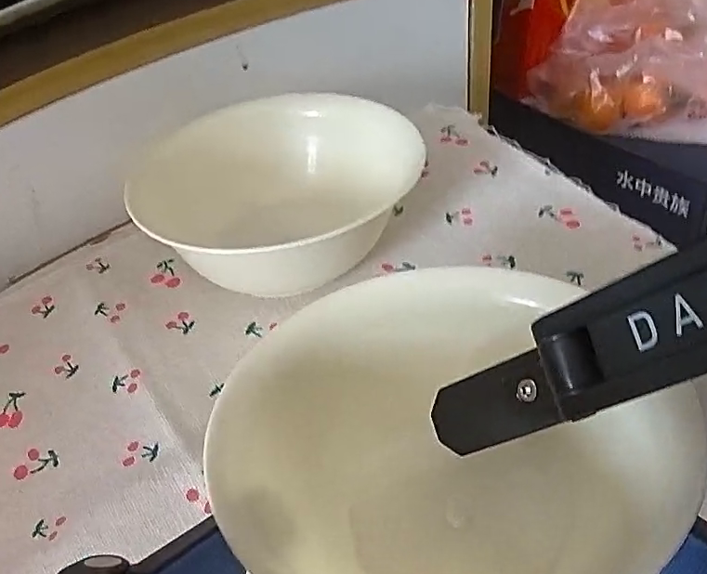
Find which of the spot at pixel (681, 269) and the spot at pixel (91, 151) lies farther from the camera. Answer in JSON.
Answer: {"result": "spot at pixel (91, 151)"}
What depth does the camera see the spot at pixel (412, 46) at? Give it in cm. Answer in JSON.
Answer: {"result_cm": 38.5}
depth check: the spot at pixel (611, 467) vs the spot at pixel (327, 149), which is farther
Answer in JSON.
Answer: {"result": "spot at pixel (327, 149)"}
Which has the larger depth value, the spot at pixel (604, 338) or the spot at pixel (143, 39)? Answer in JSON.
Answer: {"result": "spot at pixel (143, 39)"}
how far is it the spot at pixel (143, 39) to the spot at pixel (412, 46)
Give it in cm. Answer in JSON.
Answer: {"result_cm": 16.0}
